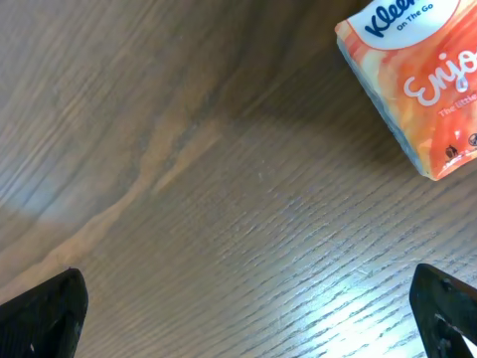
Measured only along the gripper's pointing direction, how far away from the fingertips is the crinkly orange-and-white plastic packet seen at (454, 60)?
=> ~1.8 in.
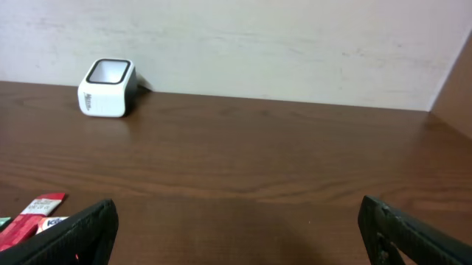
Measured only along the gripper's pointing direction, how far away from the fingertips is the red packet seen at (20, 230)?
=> ~4.3 in.
